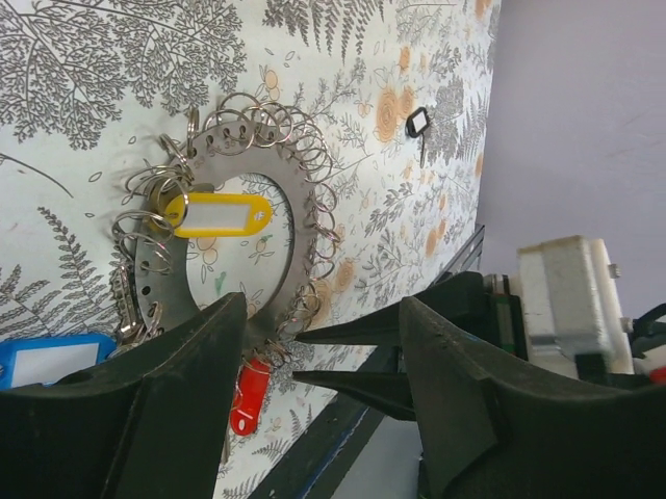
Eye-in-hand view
Which would a tape measure from the camera show a smaller reading for, the red tag @ (253, 382) or the blue tag @ (33, 361)?
Answer: The blue tag.
For someone being photographed and looking back at this camera, is the blue tag @ (33, 361) on their left or right?
Answer: Right.
Suppose the picture is drawn on a screen starting at its bottom row. Which shows up first, the red tag @ (253, 382) or the yellow tag @ (215, 215)?
Answer: The red tag.
Drag the blue tag @ (33, 361) horizontally toward the nearest side edge of the frame. Which of its sides is at the front, left or right?
Answer: Left.
Stretching a string straight from the camera to each, which of the blue tag @ (33, 361) or the red tag @ (253, 382) needs less string?
Answer: The blue tag.
